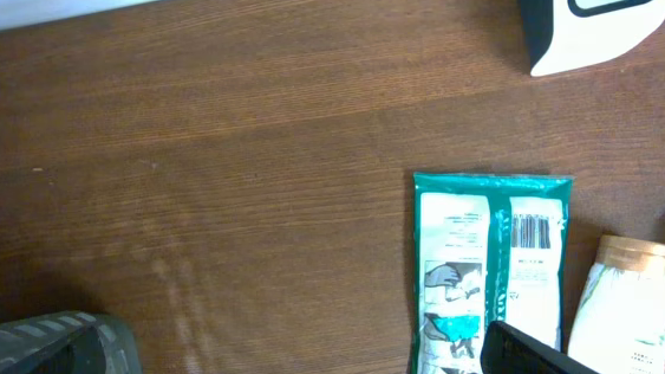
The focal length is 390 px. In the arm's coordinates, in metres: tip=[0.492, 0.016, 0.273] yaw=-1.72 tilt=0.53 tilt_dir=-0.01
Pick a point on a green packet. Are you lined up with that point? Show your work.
Green packet: at (488, 297)
Where the gripper would land: (315, 263)
Offset right in the picture: about 0.156 m
Offset up in the picture: about -0.026 m
Picture right, in the arm's axes = (cos(yaw), sin(yaw)) = (cos(-1.72), sin(-1.72)) = (-0.149, -0.989)
Picture up, in the arm's axes = (-sin(yaw), cos(yaw)) = (0.989, -0.149)
Move = offset right * picture right + offset up * picture up = 0.156 * (-0.149, -0.989) + (-0.026) * (0.989, -0.149) = (-0.049, -0.150) m
Goal = tip + move = (0.492, 0.016) + (-0.049, -0.150) = (0.443, -0.134) m
Length of the move = sqrt((-0.049)^2 + (-0.150)^2) = 0.158 m
Lined up (within 0.02 m)? 0.158 >= 0.02, so no
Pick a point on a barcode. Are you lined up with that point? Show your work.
Barcode: at (530, 231)
Where the gripper would land: (315, 263)
Offset right in the picture: about 0.194 m
Offset up in the picture: about 0.034 m
Picture right, in the arm's axes = (cos(yaw), sin(yaw)) = (cos(-1.72), sin(-1.72)) = (-0.149, -0.989)
Picture up, in the arm's axes = (-sin(yaw), cos(yaw)) = (0.989, -0.149)
Move = offset right * picture right + offset up * picture up = 0.194 * (-0.149, -0.989) + 0.034 * (0.989, -0.149) = (0.005, -0.197) m
Goal = tip + move = (0.492, 0.016) + (0.005, -0.197) = (0.497, -0.181) m
Length of the move = sqrt(0.005^2 + (-0.197)^2) = 0.197 m
Lined up (within 0.02 m)? 0.197 >= 0.02, so no
